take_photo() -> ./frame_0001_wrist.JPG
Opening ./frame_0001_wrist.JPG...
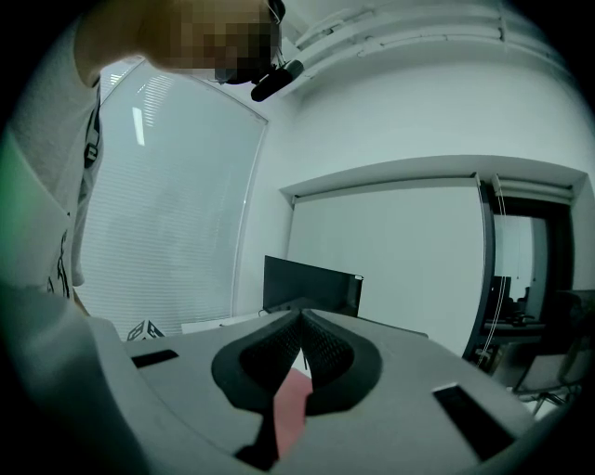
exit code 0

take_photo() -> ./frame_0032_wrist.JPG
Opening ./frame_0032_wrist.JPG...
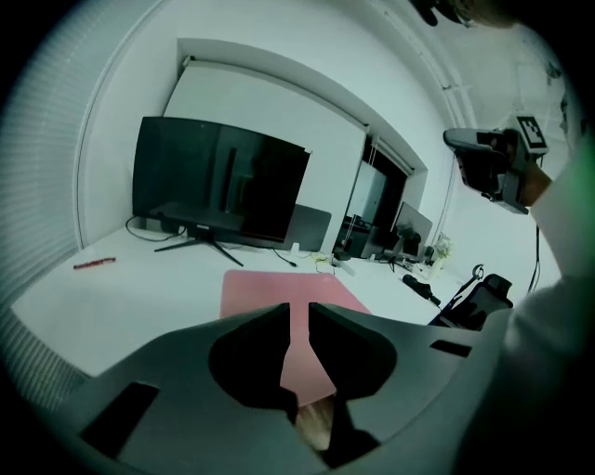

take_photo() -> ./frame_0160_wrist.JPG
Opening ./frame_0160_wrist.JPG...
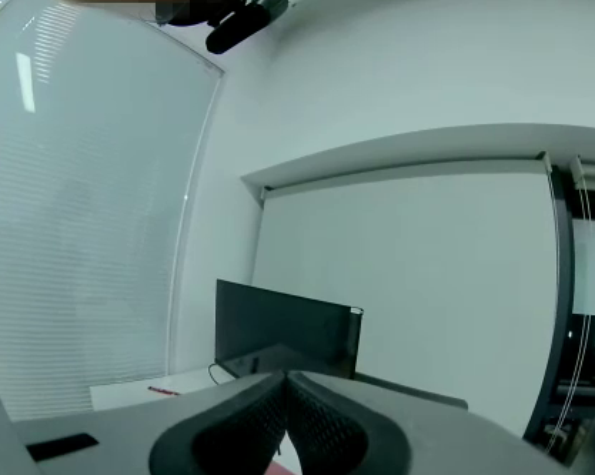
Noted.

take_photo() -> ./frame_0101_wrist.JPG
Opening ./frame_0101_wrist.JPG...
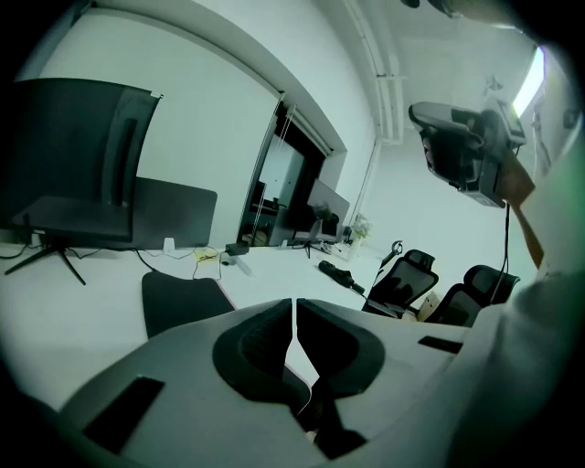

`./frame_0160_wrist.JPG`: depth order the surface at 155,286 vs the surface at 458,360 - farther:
surface at 155,286
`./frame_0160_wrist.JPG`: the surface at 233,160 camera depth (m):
1.207
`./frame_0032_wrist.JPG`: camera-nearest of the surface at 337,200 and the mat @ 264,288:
mat @ 264,288
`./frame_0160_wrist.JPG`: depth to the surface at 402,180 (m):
0.840
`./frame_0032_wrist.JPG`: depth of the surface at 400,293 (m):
0.616
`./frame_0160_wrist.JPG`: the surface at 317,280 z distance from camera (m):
0.960
